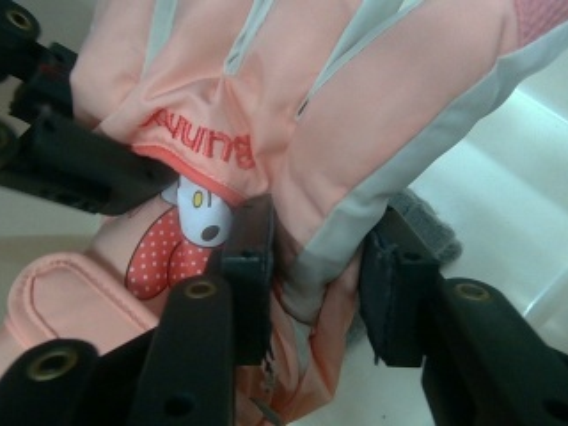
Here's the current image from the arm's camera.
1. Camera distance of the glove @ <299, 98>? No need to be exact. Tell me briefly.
From where the picture was taken, the glove @ <299, 98> is about 0.08 metres away.
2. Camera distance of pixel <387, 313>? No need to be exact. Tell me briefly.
From where the picture was taken, pixel <387, 313> is about 0.08 metres away.
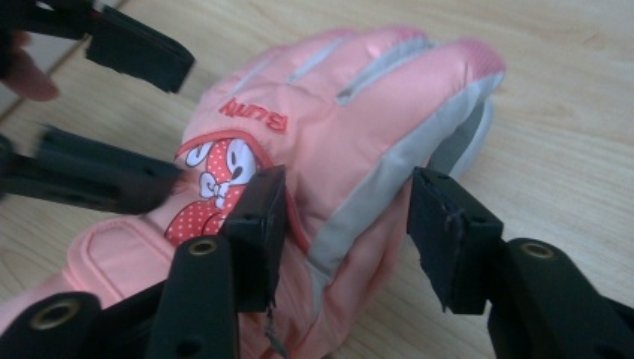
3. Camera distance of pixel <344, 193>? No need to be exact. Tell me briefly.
From where the picture was taken, pixel <344, 193> is about 0.09 metres away.
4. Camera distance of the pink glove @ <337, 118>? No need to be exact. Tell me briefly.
From where the picture was taken, the pink glove @ <337, 118> is about 0.10 metres away.
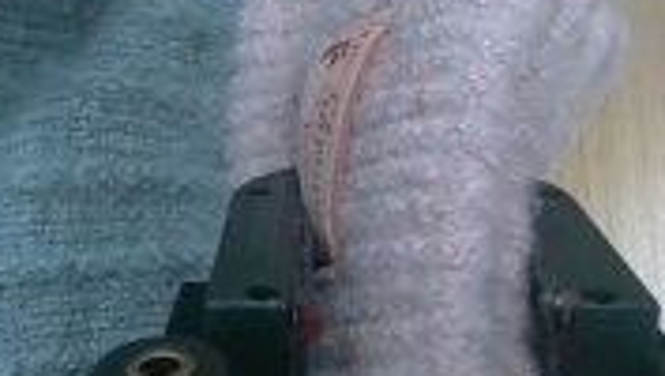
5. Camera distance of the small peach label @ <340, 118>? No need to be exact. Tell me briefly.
From where the picture was taken, the small peach label @ <340, 118> is about 0.10 metres away.
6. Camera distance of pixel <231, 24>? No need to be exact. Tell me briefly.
From where the picture was taken, pixel <231, 24> is about 0.13 metres away.
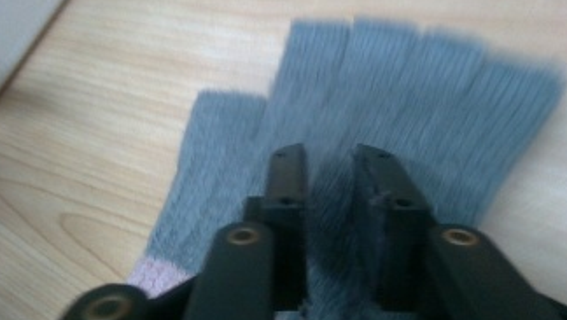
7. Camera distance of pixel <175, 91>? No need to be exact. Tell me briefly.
From where the picture was taken, pixel <175, 91> is about 0.16 metres away.
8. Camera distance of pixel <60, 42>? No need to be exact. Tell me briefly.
From where the picture was taken, pixel <60, 42> is about 0.20 metres away.
